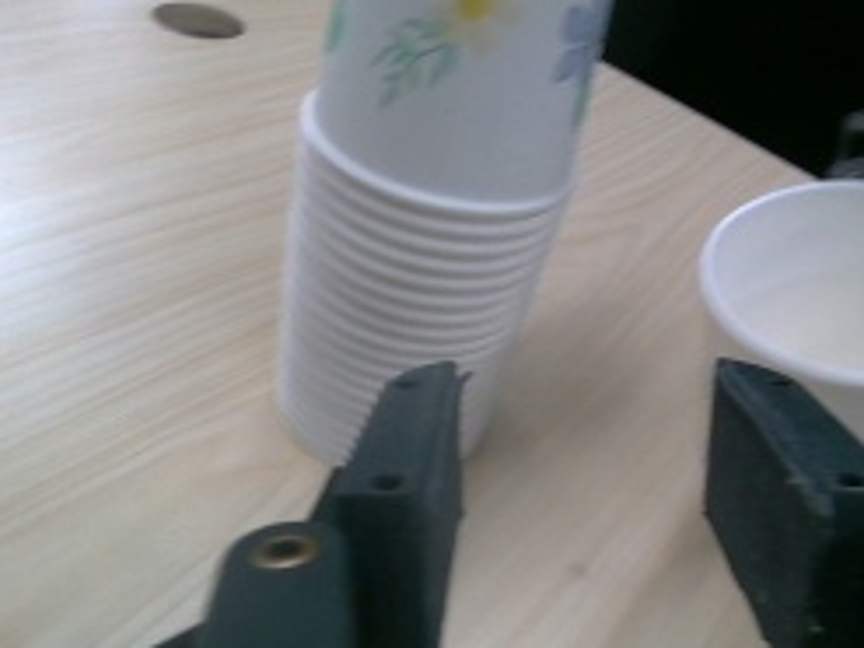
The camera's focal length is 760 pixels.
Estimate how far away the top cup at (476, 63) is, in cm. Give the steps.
Actual size ~ 5.9 cm
Edge pixels: (331, 33), (588, 87)
Size in the image = sqrt((588 - 331)**2 + (87 - 33)**2) = 263 px
Distance = focal length * actual size / size in the image = 760 * 5.9 / 263 = 17.0 cm
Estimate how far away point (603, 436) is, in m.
0.284
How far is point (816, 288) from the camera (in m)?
0.205
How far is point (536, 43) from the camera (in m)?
0.160
